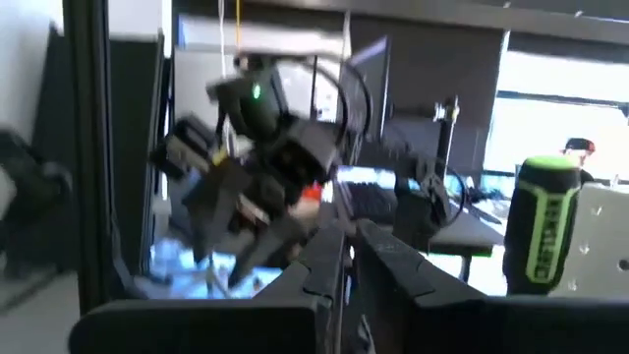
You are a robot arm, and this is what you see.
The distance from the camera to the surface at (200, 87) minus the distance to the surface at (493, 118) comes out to -0.5 m.
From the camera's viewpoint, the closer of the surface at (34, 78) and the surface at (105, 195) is the surface at (105, 195).
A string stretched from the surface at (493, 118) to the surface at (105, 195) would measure 3.4 m.
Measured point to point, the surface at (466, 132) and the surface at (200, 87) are 2.5 m apart.
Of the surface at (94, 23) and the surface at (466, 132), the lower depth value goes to the surface at (94, 23).
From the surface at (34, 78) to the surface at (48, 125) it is 0.3 m.
